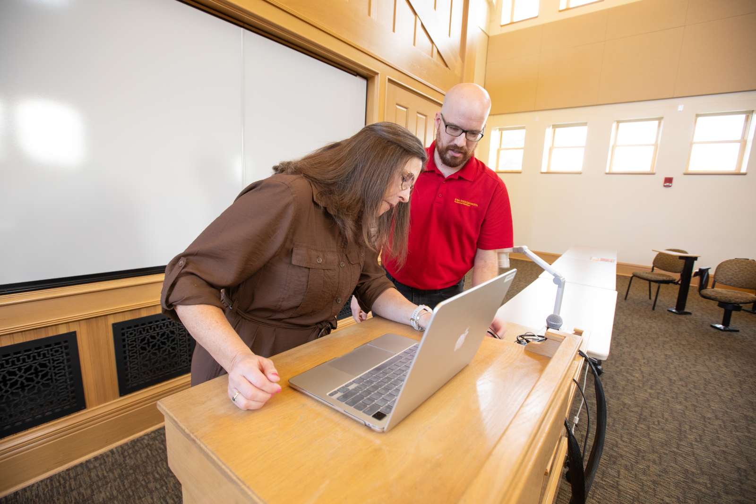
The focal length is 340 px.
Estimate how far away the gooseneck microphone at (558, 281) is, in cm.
106.5
